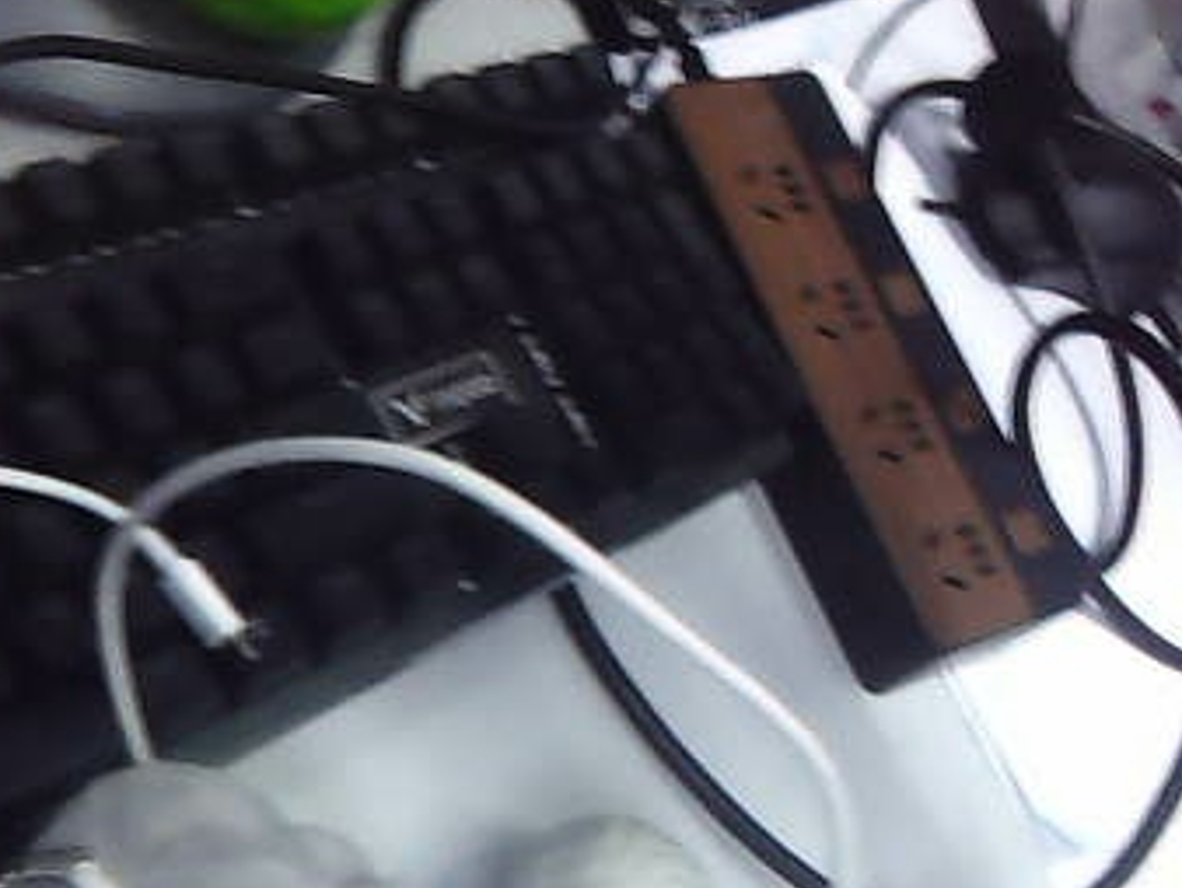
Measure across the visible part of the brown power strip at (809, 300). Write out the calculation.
True span ≈ 18.9 cm
Endpoints: (702, 87), (979, 640)
Apparent span = √((979 − 702)² + (640 − 87)²) = 618 px
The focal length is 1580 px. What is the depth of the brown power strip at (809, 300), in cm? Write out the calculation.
Depth = focal length × true span / apparent span = 1580 × 18.9 / 618 = 48.3 cm
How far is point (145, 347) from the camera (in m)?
0.34
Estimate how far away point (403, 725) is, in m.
0.38
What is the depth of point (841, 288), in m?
0.49
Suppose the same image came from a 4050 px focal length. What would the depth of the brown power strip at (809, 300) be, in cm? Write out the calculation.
Depth = focal length × true span / apparent span = 4050 × 18.9 / 618 = 123.9 cm
